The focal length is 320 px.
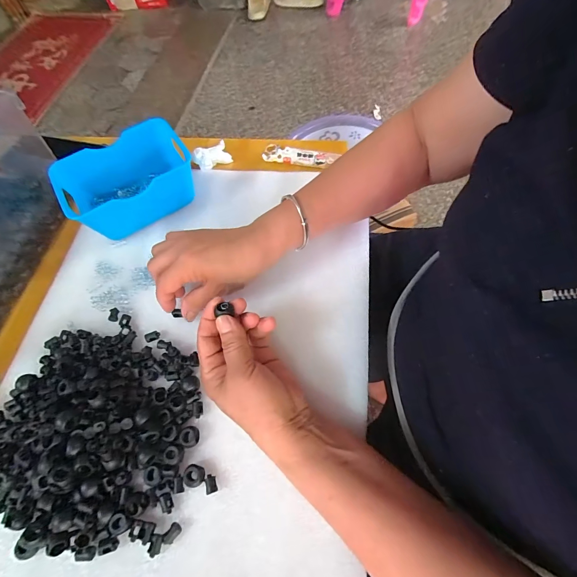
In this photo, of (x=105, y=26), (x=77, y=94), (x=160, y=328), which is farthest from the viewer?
(x=105, y=26)

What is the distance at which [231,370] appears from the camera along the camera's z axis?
0.258 m

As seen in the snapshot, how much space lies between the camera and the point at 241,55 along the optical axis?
144.5cm

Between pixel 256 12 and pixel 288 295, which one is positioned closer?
pixel 288 295

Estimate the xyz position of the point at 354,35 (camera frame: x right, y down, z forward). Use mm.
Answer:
(315, -1210, 1518)

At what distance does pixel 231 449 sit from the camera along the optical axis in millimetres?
292

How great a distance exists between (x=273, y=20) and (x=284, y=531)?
2006 millimetres

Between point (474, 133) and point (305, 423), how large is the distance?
289 millimetres

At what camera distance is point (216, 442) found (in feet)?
0.966

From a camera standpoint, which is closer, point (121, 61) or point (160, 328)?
point (160, 328)

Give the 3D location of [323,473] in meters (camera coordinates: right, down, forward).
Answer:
(0.026, 0.138, 0.237)

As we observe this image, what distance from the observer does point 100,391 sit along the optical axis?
296 millimetres

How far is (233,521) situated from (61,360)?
22.8 centimetres

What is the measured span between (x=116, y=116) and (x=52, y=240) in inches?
48.10

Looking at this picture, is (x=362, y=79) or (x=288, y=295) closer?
(x=288, y=295)

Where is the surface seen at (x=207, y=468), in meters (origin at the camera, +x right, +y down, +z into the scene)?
(-0.072, 0.161, 0.284)

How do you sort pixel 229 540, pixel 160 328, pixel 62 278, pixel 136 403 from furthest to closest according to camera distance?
pixel 62 278, pixel 160 328, pixel 136 403, pixel 229 540

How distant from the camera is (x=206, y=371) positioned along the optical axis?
0.273 m

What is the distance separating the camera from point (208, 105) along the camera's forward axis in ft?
4.353

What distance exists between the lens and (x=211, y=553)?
25.6 centimetres

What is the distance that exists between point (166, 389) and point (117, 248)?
196 millimetres

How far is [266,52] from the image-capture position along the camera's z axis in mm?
1466

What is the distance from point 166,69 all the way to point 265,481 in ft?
6.170
